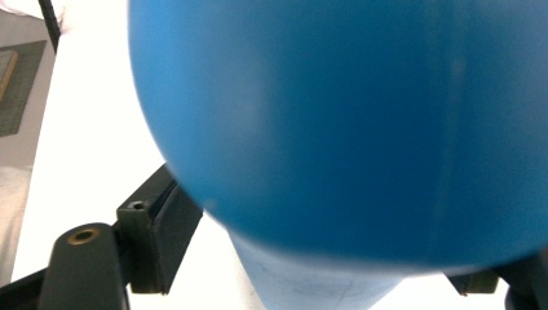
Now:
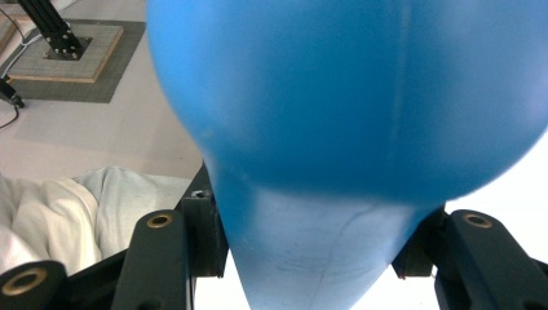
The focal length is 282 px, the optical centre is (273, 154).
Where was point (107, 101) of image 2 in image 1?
[15, 131]
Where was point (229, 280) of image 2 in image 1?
[69, 211]
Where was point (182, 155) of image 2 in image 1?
hidden
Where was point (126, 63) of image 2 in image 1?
[28, 88]
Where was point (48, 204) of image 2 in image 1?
out of view
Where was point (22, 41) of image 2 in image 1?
out of view
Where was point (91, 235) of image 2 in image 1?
out of view
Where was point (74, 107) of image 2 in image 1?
out of view
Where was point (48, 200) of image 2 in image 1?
out of view
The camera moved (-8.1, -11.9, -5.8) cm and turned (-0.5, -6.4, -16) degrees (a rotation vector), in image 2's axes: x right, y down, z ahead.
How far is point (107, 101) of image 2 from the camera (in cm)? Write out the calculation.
Match in image 1: (15, 131)
Lens distortion: small
Corrected for the turn = (15, 131) rotated by (0.5, 6.4, 16) degrees = (82, 70)
Parallax in y = 70 − 101 = -31 px
Pixels from centre = 70 − 154 = -84 px
Depth = (focal length × move down − pixels from centre × move ahead) / parallax = (282 × (-11.9) − (-84) × (-5.8)) / (-31) = (-3355.8 − 487.2) / (-31) = -3843 / (-31) = 124.0 cm
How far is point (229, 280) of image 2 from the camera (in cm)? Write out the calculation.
Match in image 1: (69, 211)
Lens distortion: small
Corrected for the turn = (69, 211) rotated by (0.5, 6.4, 16) degrees = (107, 154)
Parallax in y = 154 − 280 = -126 px
Pixels from centre = 154 − 154 = 0 px
Depth = (focal length × move down − pixels from centre × move ahead) / parallax = (282 × (-11.9) − 0 × (-5.8)) / (-126) = (-3355.8 − 0) / (-126) = -3355.8 / (-126) = 26.6 cm
